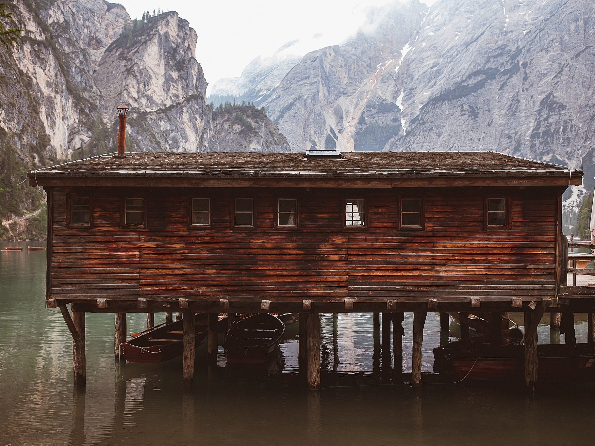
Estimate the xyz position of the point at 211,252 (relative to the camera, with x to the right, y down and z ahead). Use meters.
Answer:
(-2.85, 0.98, 17.98)

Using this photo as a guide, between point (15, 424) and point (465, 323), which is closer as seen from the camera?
point (15, 424)

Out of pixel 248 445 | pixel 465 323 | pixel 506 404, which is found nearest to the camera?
pixel 248 445

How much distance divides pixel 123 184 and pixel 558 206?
45.1 feet

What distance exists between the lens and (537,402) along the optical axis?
18685mm

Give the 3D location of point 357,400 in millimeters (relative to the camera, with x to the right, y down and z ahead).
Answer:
(2117, 6221, 19097)

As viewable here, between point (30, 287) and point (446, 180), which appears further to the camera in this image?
point (30, 287)

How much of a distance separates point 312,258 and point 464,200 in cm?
529

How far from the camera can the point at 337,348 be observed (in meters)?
27.7

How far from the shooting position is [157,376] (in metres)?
21.9

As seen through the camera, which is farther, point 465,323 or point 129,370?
point 465,323

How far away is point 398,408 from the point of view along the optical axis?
18240mm

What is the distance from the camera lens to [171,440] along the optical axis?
15456 millimetres

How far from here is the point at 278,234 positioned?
1798 cm

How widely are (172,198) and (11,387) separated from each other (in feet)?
32.3

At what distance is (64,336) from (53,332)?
1.37 meters

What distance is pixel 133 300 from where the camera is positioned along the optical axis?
1780cm

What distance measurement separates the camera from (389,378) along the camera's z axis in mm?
21865

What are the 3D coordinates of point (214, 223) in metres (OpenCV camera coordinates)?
(-2.75, 0.02, 18.01)

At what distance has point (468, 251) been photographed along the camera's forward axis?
17.8 m

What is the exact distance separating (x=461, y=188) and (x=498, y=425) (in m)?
7.47

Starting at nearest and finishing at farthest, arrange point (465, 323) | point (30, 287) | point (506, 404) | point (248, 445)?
point (248, 445) → point (506, 404) → point (465, 323) → point (30, 287)

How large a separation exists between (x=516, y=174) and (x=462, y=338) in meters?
12.4
